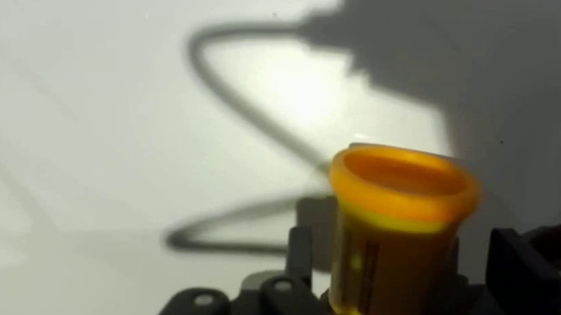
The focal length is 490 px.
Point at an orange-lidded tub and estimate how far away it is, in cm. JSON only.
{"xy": [384, 272], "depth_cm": 15.6}
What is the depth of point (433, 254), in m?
0.15
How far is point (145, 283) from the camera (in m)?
0.22
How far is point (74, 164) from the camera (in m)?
0.21
